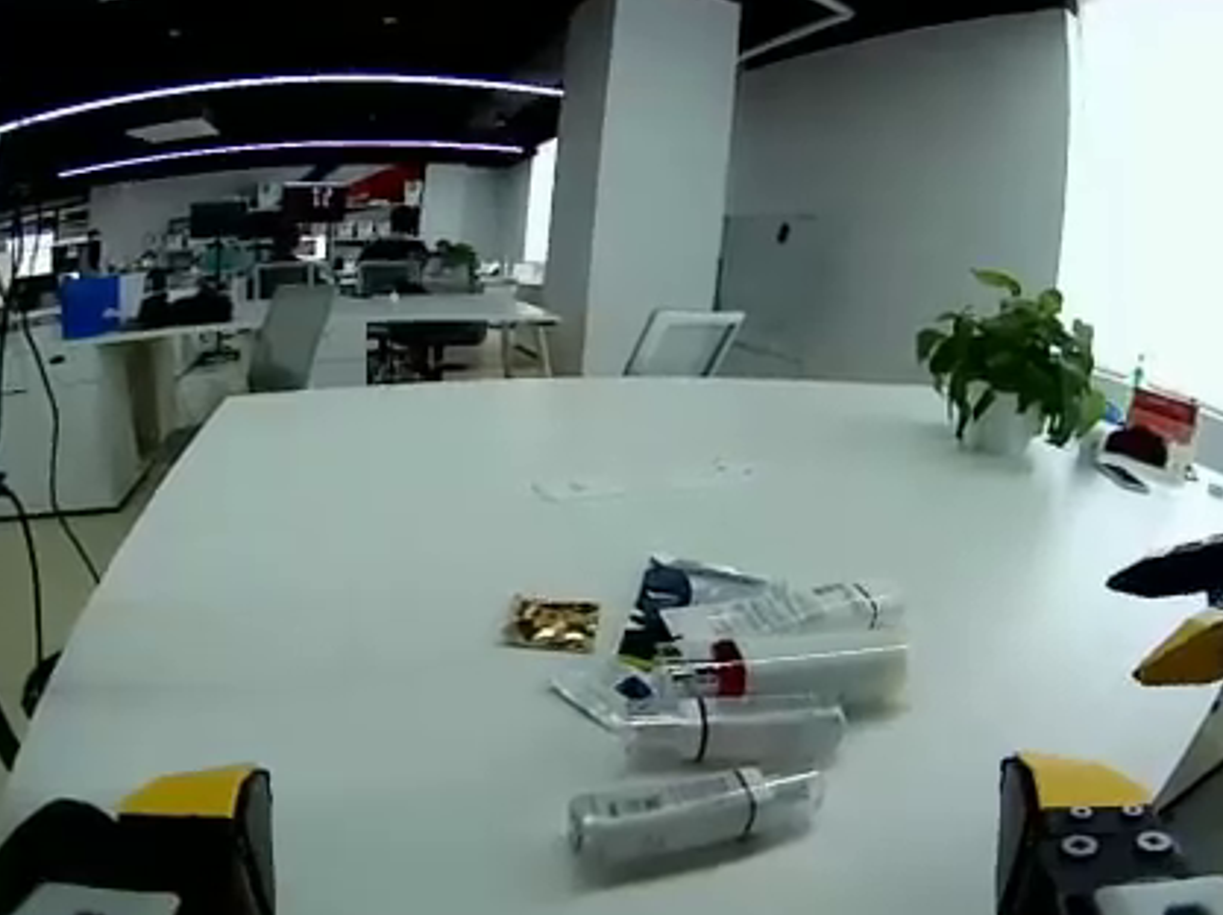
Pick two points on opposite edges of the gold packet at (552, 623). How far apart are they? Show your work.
Physical span ≈ 6.4 cm
Edges: (510, 620), (597, 628)
Span in the image = √((597 - 510)² + (628 - 620)²) = 87 px
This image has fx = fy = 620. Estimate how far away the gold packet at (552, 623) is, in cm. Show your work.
Depth = focal length × physical span / span in the image = 620 × 6.4 / 87 = 45.6 cm
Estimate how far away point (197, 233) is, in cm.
429.2
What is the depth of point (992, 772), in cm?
30.5
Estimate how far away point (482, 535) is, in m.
0.562
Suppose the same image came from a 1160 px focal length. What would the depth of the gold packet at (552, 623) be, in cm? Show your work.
Depth = focal length × physical span / span in the image = 1160 × 6.4 / 87 = 85.3 cm
